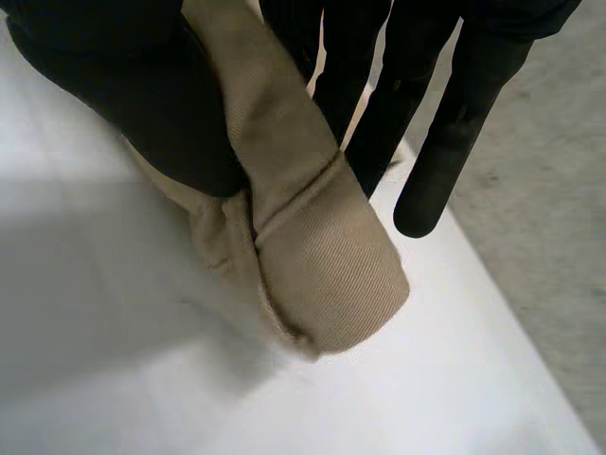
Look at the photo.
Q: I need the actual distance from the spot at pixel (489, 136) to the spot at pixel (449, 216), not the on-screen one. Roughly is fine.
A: 13 cm.
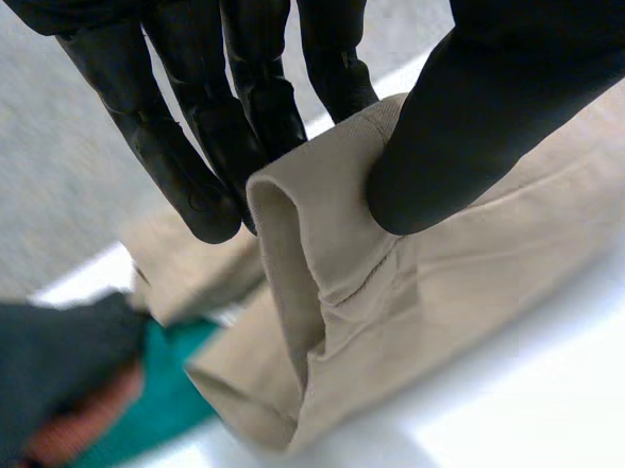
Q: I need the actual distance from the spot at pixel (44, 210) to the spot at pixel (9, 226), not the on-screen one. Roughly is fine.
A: 5 cm.
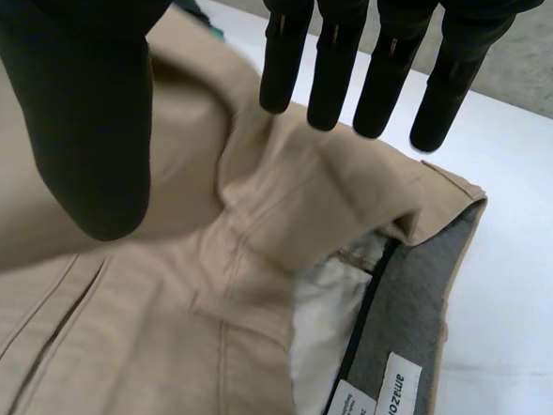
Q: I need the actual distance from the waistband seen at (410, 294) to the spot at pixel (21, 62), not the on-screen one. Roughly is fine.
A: 22 cm.
